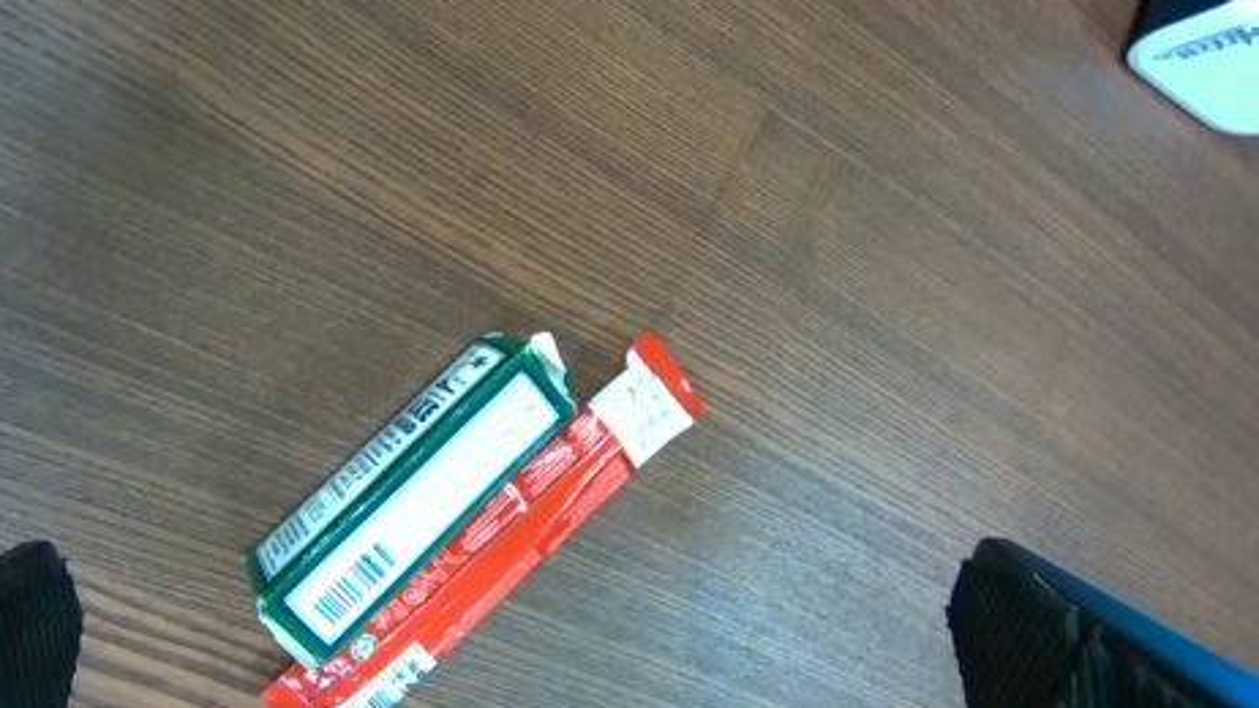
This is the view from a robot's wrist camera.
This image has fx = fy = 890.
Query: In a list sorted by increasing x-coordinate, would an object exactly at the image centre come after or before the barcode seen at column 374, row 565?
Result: after
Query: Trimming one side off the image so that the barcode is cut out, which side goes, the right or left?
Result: left
